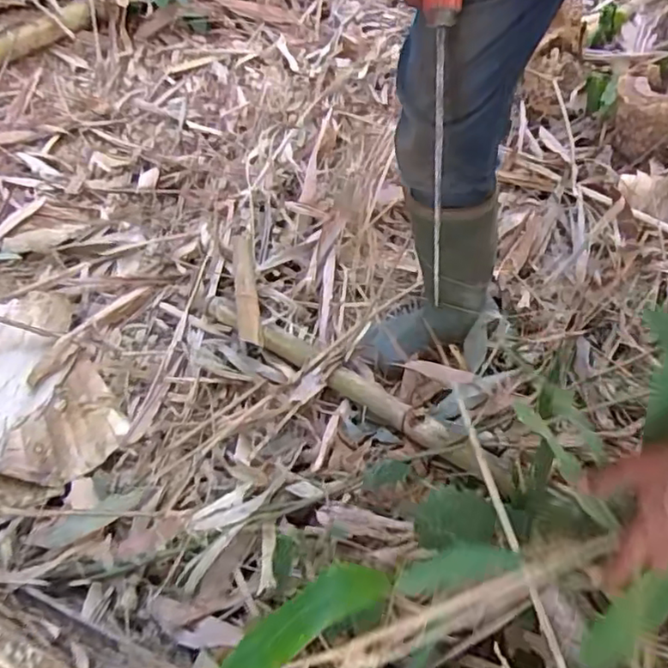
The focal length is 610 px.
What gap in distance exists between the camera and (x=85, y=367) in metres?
1.00

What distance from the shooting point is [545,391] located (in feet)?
2.72

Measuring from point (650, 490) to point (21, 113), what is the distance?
4.837 ft

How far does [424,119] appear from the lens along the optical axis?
55.1 cm

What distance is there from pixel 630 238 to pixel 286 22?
1.22 metres

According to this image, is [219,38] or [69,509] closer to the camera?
[69,509]

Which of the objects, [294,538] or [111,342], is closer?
[294,538]

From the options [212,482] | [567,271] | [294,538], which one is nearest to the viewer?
[294,538]

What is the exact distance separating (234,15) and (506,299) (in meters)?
1.20

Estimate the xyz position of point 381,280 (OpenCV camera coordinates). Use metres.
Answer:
(0.082, -0.093, 1.007)

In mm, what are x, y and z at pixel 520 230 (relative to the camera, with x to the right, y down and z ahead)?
(307, -171, 958)

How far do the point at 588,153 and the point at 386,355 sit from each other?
0.55 m

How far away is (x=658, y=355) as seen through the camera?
78.3 centimetres

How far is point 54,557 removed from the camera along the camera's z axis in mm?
778

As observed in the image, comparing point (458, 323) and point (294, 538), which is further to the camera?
point (458, 323)

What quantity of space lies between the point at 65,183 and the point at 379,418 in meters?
0.90

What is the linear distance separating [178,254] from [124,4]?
2.711 feet

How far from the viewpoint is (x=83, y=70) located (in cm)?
149.3

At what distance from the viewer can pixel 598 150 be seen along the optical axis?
1000 millimetres

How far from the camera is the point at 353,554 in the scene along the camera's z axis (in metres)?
0.70

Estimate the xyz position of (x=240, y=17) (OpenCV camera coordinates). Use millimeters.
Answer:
(-258, -886, 1614)

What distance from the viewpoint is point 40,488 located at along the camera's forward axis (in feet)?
2.88

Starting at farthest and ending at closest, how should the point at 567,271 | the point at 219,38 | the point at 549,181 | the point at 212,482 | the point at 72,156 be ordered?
the point at 219,38, the point at 72,156, the point at 549,181, the point at 567,271, the point at 212,482
